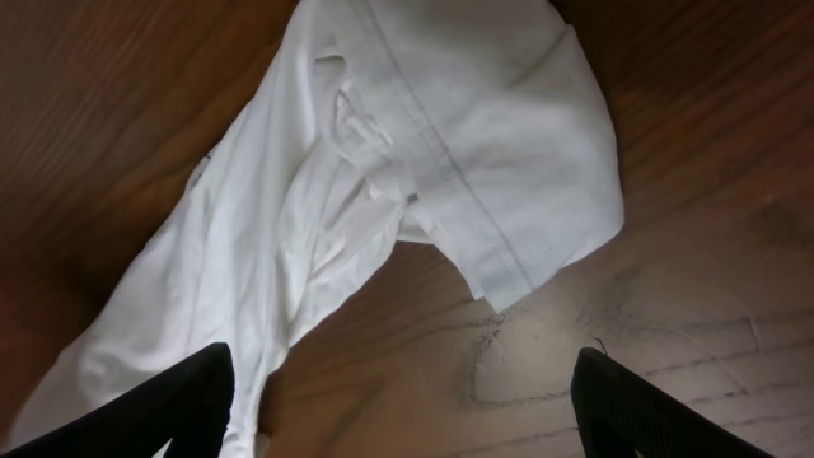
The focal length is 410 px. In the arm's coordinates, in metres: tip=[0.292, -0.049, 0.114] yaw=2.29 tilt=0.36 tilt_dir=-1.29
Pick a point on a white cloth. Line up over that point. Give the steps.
White cloth: pixel (422, 126)
Where the gripper would land: (480, 242)
Error right in the image ≈ -0.030 m
Error up in the image ≈ 0.053 m
Image right, in the arm's axes = (cos(yaw), sin(yaw)) = (cos(2.29), sin(2.29)) = (-0.659, 0.752)
Image up, in the arm's axes = (-sin(yaw), cos(yaw)) = (-0.752, -0.659)
Move = error right × image right + error up × image up = -0.030 × (-0.659, 0.752) + 0.053 × (-0.752, -0.659) = (-0.020, -0.057) m
Target = tip + move = (0.292, -0.049) + (-0.020, -0.057) = (0.272, -0.106) m
Length of the move = √((-0.020)² + (-0.057)²) = 0.060 m
Lined up before moving (within 0.02 m)? 0.060 ≥ 0.02, so no
